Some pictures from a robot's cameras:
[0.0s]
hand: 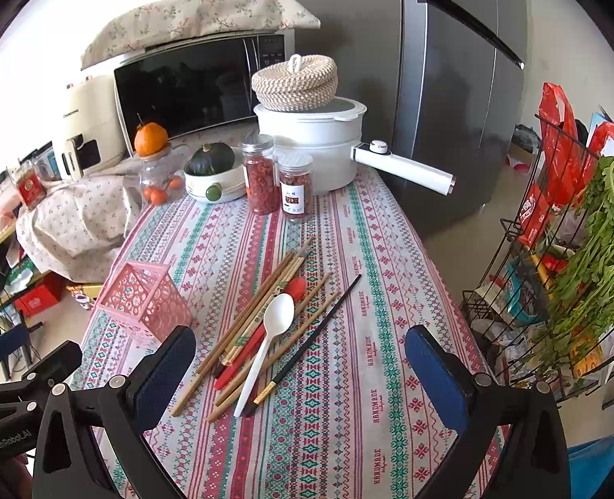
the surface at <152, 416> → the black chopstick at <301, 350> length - 9.2 in
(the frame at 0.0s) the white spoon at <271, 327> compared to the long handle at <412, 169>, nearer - the white spoon
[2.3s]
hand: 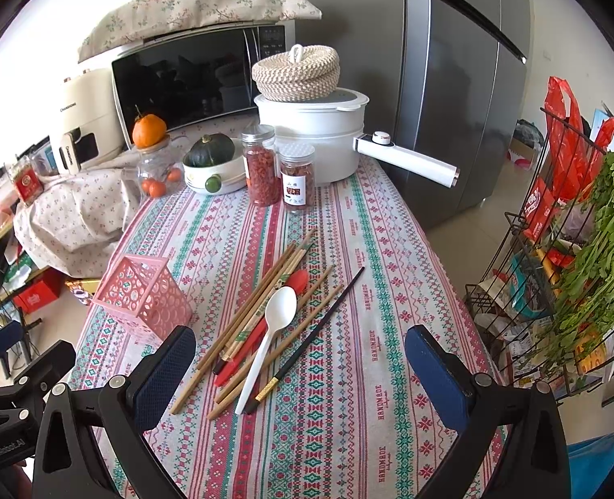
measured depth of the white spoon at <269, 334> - 10.4 in
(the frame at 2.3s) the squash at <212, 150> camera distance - 17.7 in
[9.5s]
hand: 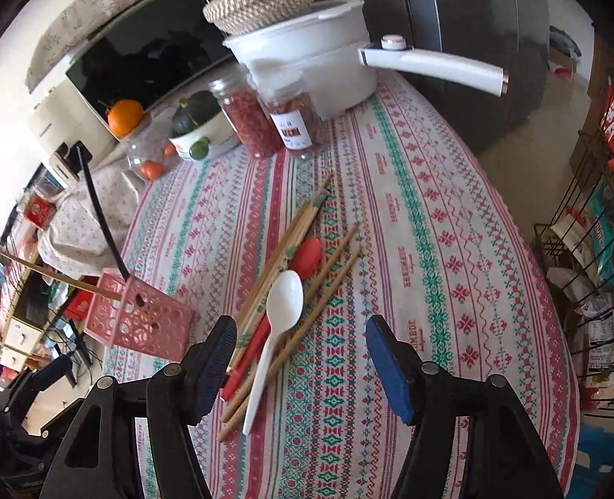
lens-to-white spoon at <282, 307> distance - 8.5 in
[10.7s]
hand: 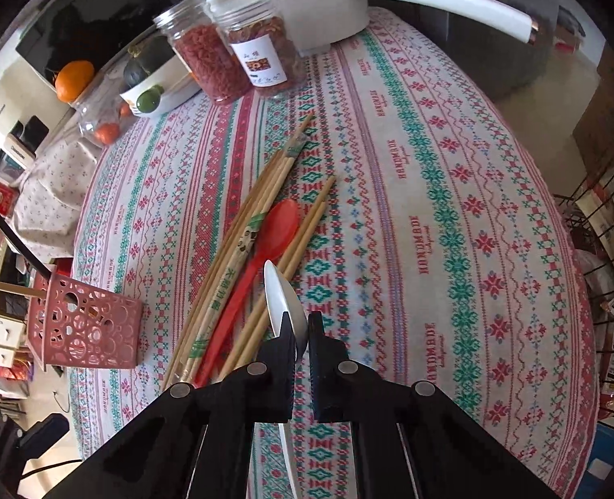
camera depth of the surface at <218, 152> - 8.9 in
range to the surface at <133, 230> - 8.9 in
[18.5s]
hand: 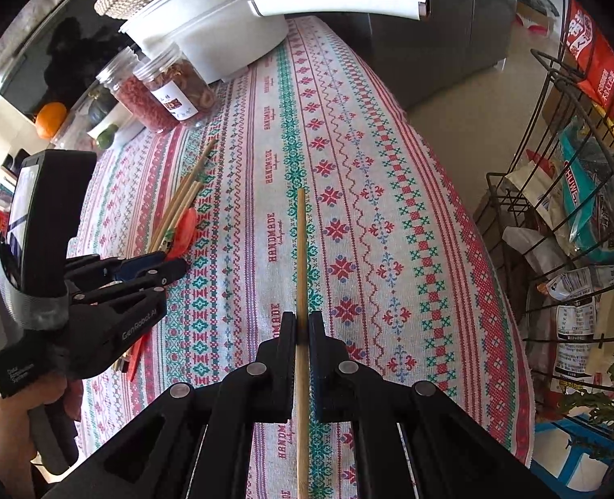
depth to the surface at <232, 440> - 1.9 in
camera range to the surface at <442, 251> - 5.7 in
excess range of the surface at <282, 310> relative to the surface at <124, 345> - 3.0 in
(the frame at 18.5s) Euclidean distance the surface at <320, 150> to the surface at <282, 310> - 5.3 in
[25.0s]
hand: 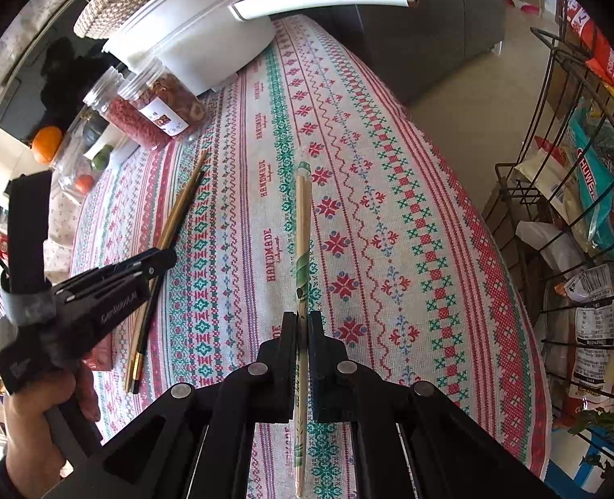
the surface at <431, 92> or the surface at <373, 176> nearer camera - the surface at <373, 176>
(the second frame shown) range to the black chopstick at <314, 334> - 11.1 in
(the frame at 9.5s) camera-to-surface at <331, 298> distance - 8.9 in
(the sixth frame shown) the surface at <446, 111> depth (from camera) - 19.1 in
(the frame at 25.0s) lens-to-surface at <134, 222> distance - 10.3 in
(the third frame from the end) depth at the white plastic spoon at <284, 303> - 4.7 in
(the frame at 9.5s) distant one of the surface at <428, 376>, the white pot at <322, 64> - the white pot at <322, 64>
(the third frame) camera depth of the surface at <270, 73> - 10.8 in
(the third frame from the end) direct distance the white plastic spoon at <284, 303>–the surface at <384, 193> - 4.1 in
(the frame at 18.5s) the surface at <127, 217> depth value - 10.1 in
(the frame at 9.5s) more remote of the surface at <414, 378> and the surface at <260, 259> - the surface at <260, 259>
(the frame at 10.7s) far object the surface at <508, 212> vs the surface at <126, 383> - the surface at <126, 383>
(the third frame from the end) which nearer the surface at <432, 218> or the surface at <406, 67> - the surface at <432, 218>
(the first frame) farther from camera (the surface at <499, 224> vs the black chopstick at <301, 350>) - the surface at <499, 224>
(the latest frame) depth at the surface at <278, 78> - 9.8 in
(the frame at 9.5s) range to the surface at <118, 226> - 22.5 in
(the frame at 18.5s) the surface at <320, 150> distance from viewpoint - 8.0 in
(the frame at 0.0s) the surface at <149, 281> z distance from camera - 10.6 in
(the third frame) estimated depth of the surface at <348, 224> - 10.2 in
